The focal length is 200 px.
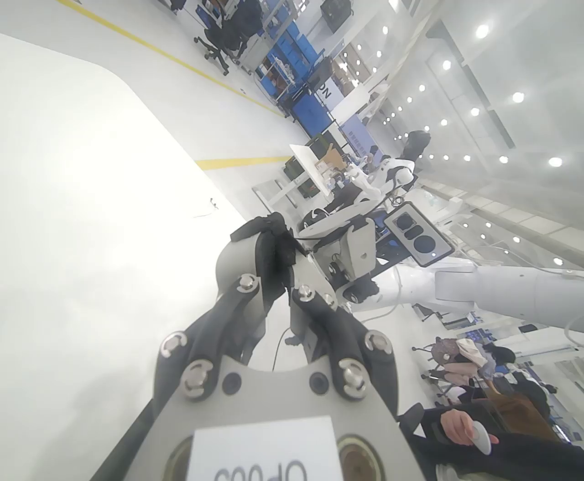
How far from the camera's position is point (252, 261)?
0.401ft

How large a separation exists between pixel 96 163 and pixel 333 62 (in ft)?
22.396

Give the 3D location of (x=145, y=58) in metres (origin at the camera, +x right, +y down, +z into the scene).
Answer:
(-1.314, -1.760, 1.978)

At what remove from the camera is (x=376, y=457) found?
0.157 feet

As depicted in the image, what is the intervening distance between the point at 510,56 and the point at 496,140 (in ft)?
4.991

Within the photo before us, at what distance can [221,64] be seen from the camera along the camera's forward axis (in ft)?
11.151

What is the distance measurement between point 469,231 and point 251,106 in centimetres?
599.1

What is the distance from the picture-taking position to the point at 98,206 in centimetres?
31.7

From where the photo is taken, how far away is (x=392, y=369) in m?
0.066

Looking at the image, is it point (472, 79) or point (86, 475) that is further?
point (472, 79)

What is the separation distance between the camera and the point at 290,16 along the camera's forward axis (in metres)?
4.443

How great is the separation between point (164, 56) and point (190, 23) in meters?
2.190

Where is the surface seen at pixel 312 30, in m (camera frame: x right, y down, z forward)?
(0.734, -4.867, 4.751)

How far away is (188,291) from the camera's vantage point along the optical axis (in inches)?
13.89

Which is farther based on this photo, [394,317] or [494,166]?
[494,166]

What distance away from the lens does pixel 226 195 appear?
1.779 meters

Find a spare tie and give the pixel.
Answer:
[204,212]

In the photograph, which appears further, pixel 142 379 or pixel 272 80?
pixel 272 80
